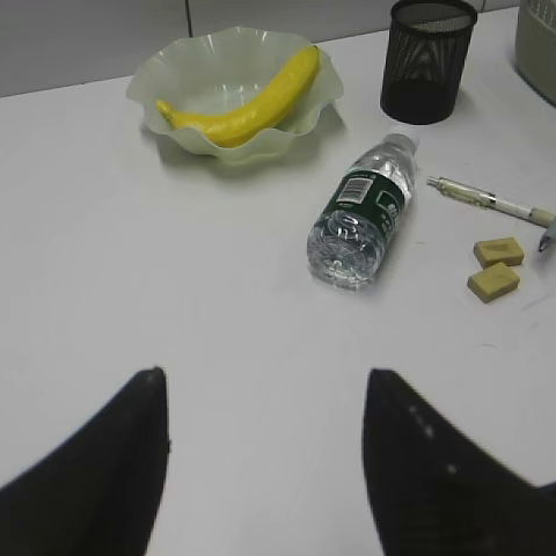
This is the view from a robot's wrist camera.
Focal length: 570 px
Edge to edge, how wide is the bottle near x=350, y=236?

55mm

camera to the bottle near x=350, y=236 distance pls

419mm

